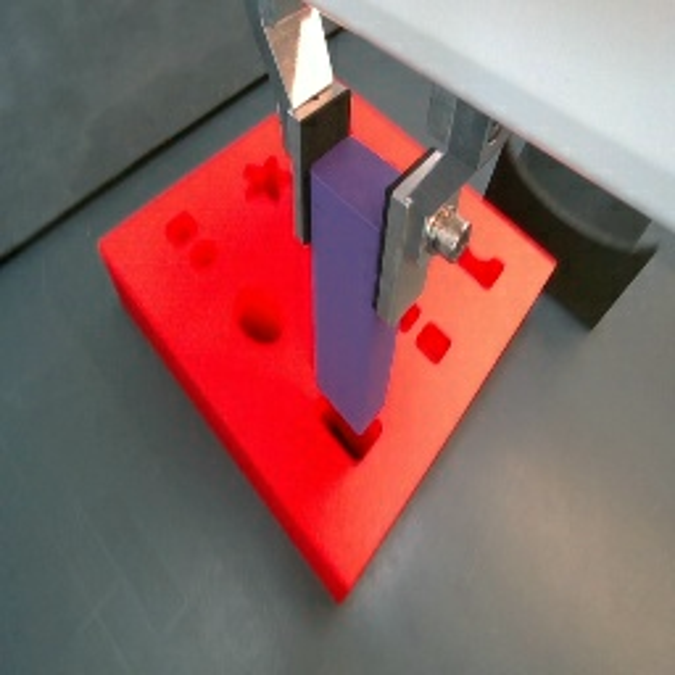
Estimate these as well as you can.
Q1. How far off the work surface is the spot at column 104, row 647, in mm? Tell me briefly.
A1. It's 0mm up.

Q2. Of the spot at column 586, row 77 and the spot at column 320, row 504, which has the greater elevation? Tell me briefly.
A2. The spot at column 586, row 77 is higher.

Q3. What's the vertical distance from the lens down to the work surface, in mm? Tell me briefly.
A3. The camera is at 264mm.

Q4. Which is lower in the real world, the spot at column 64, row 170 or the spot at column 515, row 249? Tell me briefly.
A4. The spot at column 64, row 170 is lower.

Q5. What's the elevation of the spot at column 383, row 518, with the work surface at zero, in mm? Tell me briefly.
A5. It's 49mm up.

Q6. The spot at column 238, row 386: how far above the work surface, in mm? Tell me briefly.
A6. It's 49mm up.

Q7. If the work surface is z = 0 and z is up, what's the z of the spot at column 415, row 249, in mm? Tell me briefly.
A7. Its height is 174mm.

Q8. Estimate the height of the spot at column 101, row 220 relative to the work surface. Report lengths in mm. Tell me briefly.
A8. It's 0mm up.

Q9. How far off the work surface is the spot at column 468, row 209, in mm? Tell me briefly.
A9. It's 49mm up.

